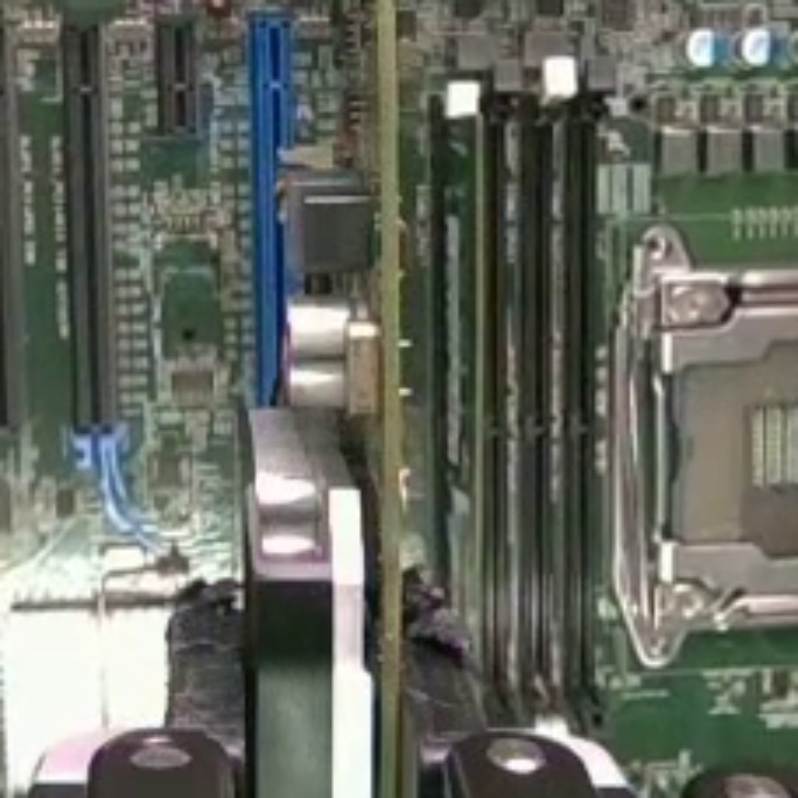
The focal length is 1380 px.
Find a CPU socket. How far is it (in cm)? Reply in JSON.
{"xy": [775, 386], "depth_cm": 31.6}
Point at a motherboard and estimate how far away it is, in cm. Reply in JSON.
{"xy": [775, 78], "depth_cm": 31.1}
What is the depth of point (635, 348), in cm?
31.4
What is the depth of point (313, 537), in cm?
13.7
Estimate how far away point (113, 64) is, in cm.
30.5
